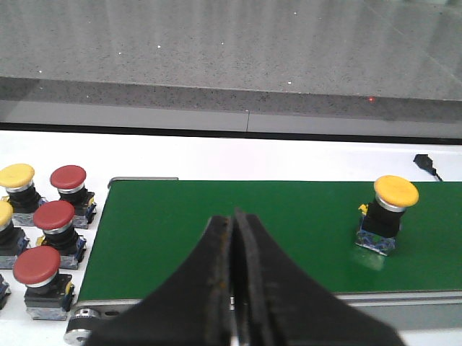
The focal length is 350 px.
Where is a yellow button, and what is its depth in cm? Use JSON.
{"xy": [5, 207], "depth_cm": 35.9}
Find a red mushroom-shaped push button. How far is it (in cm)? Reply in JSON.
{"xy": [36, 267], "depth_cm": 30.9}
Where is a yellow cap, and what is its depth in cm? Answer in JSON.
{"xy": [393, 189], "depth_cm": 32.3}
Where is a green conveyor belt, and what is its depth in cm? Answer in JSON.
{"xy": [153, 223], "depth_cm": 36.5}
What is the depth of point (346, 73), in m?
0.629
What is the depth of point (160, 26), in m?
0.749
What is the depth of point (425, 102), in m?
0.577
